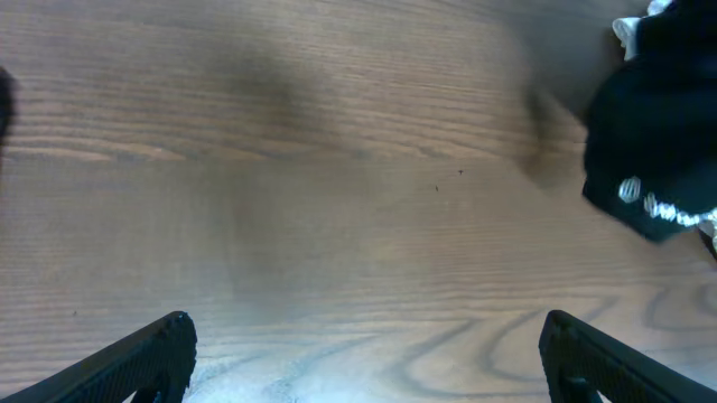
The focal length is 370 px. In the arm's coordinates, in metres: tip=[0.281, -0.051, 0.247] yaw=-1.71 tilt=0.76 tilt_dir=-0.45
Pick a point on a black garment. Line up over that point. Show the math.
Black garment: pixel (653, 106)
Going straight down, the gripper lands at: (283, 306)
Error right in the picture ≈ 0.275 m
Error up in the picture ≈ 0.161 m
Picture right, in the arm's axes = (cos(yaw), sin(yaw)) = (cos(-1.71), sin(-1.71)) = (-0.139, -0.990)
Picture up, in the arm's axes = (-sin(yaw), cos(yaw)) = (0.990, -0.139)
Move = error right * picture right + error up * picture up = 0.275 * (-0.139, -0.990) + 0.161 * (0.990, -0.139) = (0.121, -0.295) m
Goal = tip + move = (0.281, -0.051) + (0.121, -0.295) = (0.402, -0.346) m
Length of the move = sqrt(0.121^2 + (-0.295)^2) = 0.319 m
Lined up already (within 0.02 m)? 0.319 >= 0.02, so no
